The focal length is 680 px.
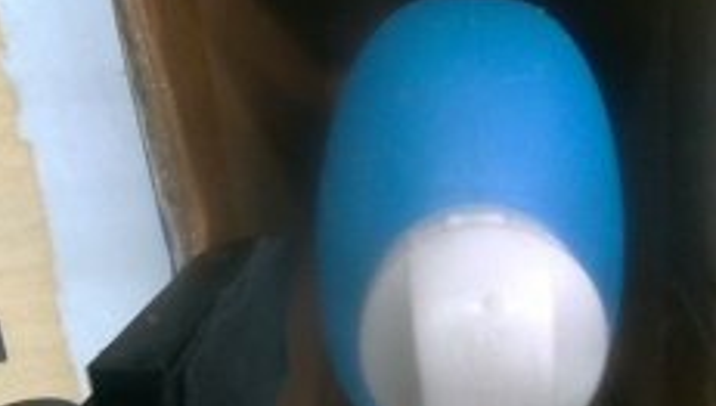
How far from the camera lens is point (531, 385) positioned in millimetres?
68

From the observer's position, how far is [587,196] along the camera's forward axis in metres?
0.10

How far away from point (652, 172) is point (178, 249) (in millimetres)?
94

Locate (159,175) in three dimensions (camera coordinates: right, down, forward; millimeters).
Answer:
(-33, -4, 117)

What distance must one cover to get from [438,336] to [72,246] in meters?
0.27

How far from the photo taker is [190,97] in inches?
4.93

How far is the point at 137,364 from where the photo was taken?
0.221ft

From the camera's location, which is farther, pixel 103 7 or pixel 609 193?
pixel 103 7

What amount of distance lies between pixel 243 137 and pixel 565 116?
82 mm

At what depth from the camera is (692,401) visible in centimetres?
12.3

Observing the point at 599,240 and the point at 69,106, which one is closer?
the point at 599,240

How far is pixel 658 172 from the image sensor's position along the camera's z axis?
13.3 centimetres

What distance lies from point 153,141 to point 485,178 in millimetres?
60

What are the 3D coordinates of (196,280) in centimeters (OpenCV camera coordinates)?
(-1.9, 1.0, 8.5)

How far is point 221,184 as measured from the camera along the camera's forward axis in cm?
13.4

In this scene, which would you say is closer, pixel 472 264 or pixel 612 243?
pixel 472 264

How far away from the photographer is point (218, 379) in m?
0.08

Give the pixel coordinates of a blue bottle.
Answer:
[469,125]

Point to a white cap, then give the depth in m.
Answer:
(488, 339), 0.067 m
